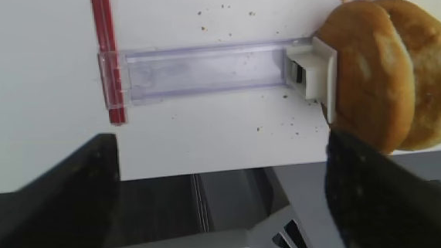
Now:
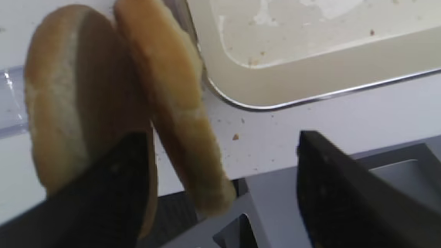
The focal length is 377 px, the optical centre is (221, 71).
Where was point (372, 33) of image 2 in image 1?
out of view
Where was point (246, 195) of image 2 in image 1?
[288, 206]
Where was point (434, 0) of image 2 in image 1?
out of view
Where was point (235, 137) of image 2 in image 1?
hidden
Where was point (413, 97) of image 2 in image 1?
out of view
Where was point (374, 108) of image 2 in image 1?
out of view
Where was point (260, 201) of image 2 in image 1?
[300, 212]
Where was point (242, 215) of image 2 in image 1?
[290, 221]
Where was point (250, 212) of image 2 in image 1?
[295, 220]
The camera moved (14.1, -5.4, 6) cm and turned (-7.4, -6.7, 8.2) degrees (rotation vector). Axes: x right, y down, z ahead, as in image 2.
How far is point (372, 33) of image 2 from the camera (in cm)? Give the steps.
In image 1: out of view, so can't triangulate
Depth: about 18.6 cm
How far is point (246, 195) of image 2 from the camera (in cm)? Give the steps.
In image 1: (288, 206)
Lens distortion: small
Corrected for the turn = (288, 206) rotated by (7.4, 6.7, -8.2) degrees = (347, 143)
Parallax in x = 347 - 246 = 101 px
Pixels from centre = 347 - 221 = 126 px
Depth = (focal length * move right - pixels from centre * move ahead) / parallax = (377 * 14.1 - 126 * 6) / 101 = (5315.7 - 756) / 101 = 4559.7 / 101 = 45.1 cm
